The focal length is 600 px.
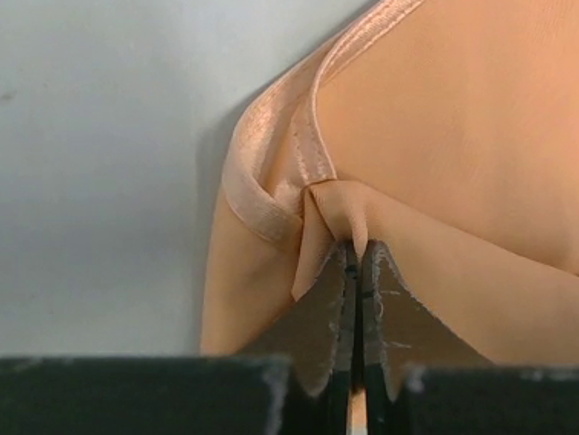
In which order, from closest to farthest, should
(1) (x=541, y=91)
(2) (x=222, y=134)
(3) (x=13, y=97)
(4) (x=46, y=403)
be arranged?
1. (4) (x=46, y=403)
2. (3) (x=13, y=97)
3. (2) (x=222, y=134)
4. (1) (x=541, y=91)

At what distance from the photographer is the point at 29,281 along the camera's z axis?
11.9cm

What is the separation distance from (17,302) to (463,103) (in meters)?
0.123

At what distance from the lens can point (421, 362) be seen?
0.253 feet

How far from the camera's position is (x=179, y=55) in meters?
0.122

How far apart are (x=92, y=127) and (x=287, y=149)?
0.043 meters

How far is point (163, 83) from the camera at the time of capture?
4.79 inches

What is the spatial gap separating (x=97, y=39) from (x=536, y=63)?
0.134 meters

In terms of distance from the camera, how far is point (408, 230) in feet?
0.525

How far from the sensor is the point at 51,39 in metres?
0.109

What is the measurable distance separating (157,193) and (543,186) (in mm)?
136

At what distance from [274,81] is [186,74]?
0.021 m

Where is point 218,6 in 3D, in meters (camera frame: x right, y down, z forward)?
(-0.014, -0.043, 0.123)

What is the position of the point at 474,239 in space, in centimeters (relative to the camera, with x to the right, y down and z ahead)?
(5.6, 0.7, 17.6)

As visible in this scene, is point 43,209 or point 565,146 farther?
point 565,146

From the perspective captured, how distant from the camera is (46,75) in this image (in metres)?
0.111

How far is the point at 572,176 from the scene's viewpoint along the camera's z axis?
20.8cm

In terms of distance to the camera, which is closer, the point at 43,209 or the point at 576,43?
the point at 43,209

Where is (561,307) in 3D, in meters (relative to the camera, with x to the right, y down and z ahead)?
(0.090, 0.030, 0.190)

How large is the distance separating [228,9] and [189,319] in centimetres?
6.8

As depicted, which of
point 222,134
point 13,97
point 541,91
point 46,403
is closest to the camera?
point 46,403

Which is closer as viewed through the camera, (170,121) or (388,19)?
(170,121)

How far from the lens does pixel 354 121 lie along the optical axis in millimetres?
152
